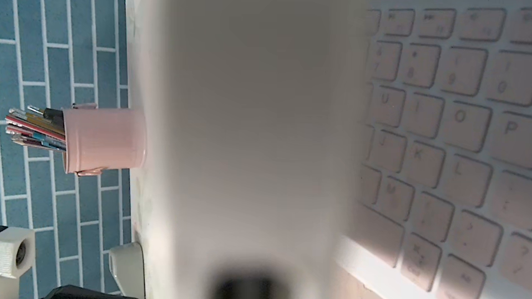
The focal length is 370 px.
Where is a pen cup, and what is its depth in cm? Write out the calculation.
Pixel: (103, 132)
Endpoints: (104, 109), (105, 168)
Size in pixels = sqrt((105 - 104)^2 + (168 - 109)^2) = 59 px
Real size ≈ 8.2 cm
Distance = focal length * real size / size in pixels = 370 * 8.2 / 59 = 51.4 cm
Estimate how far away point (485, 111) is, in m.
0.12
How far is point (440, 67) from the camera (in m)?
0.14
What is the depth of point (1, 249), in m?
0.27
